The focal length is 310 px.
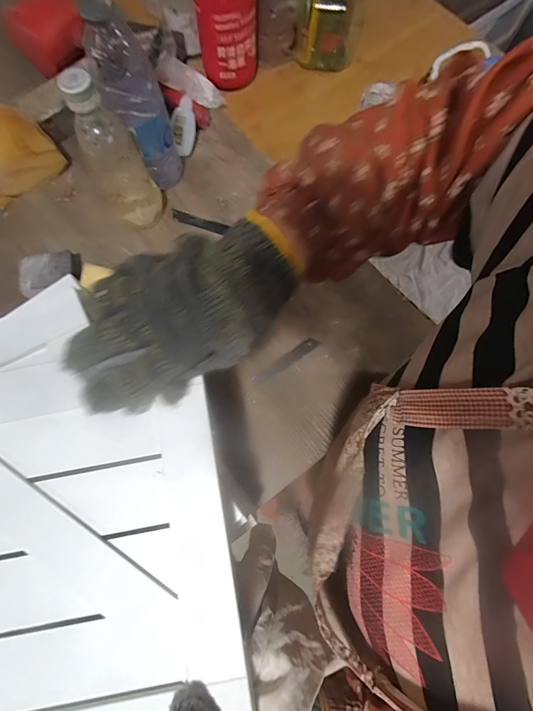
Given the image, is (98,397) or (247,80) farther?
(247,80)

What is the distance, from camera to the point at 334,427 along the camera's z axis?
0.376 meters

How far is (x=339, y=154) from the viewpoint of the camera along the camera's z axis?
21.0 centimetres

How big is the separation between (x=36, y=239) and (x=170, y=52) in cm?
31.8

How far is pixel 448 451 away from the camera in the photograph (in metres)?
0.184

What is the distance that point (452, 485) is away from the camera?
0.180m

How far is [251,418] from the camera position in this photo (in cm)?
37.6

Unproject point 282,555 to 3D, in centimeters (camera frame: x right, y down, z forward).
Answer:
(3.3, 41.3, 60.1)

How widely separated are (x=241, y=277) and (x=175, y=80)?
47.5cm

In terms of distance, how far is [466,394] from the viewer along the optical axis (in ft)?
0.582

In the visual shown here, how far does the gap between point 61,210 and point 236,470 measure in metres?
0.455

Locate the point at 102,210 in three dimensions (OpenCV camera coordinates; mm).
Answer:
(-239, -205, 470)

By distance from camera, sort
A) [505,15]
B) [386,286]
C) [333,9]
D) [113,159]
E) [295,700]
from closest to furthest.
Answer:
[295,700], [113,159], [386,286], [333,9], [505,15]

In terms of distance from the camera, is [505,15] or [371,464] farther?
[505,15]

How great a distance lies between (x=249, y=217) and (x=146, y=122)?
0.289m

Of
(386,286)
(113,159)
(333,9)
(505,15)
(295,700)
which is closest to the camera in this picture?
(295,700)

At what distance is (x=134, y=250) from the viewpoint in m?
0.449

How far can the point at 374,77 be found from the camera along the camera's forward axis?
1.902 feet

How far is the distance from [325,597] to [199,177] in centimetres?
54.1

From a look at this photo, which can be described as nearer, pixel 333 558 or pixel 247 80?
pixel 333 558

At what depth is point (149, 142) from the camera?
41.5cm

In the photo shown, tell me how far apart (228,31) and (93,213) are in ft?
1.034

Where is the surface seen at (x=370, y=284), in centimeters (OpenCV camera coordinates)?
(13.8, -8.9, 43.8)
